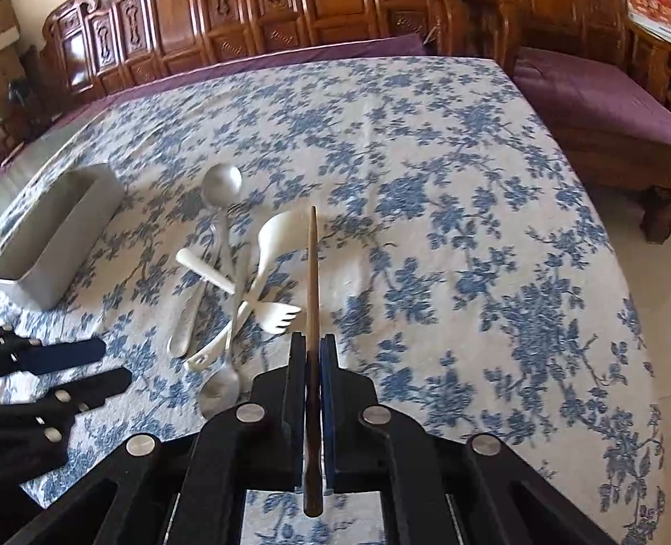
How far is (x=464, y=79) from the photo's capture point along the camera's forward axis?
0.499 meters

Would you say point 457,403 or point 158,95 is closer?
point 457,403

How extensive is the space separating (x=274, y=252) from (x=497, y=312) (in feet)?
0.578

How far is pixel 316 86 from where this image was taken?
0.536m

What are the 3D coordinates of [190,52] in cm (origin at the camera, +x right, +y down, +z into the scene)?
(-60.5, -94.0, 119.0)

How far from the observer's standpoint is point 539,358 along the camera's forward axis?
0.673ft

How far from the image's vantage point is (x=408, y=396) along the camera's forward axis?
20.6 centimetres

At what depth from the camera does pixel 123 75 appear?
1.277 meters

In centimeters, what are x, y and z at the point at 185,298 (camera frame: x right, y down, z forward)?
(-12.7, 2.3, 27.9)

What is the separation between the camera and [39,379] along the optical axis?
0.235m

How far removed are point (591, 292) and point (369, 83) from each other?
0.460 meters

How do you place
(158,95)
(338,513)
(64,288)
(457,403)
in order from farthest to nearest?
(158,95) → (64,288) → (457,403) → (338,513)

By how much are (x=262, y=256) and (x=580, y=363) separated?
254 mm

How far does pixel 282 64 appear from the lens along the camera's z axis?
1000 millimetres

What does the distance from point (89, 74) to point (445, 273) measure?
6.562ft

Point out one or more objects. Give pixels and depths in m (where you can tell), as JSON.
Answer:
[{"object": "blue-flowered tablecloth", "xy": [456, 228], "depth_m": 0.288}, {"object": "brown wooden chopstick", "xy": [312, 268]}]

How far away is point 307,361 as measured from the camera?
0.359ft

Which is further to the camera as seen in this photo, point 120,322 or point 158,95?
point 158,95
